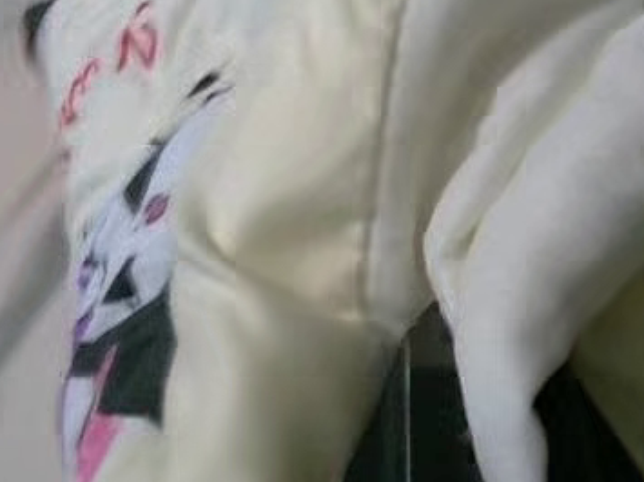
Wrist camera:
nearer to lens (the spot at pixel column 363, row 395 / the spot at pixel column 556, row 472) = The spot at pixel column 556, row 472.
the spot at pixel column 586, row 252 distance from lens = 8.0 centimeters.
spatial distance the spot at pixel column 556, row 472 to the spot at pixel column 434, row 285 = 3.2 centimeters.
